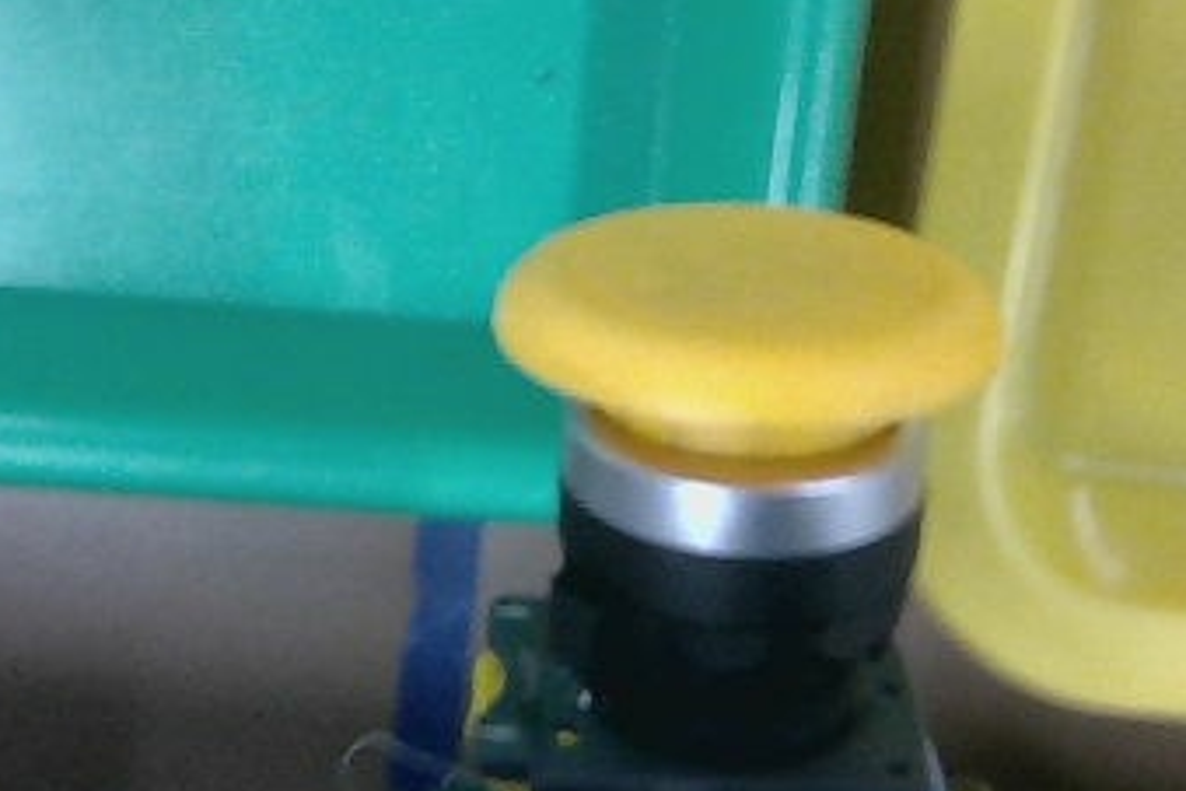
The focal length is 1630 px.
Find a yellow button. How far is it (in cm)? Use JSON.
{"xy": [729, 330], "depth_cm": 12.4}
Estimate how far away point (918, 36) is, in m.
0.22
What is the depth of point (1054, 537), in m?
0.21
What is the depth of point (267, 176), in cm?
22.5
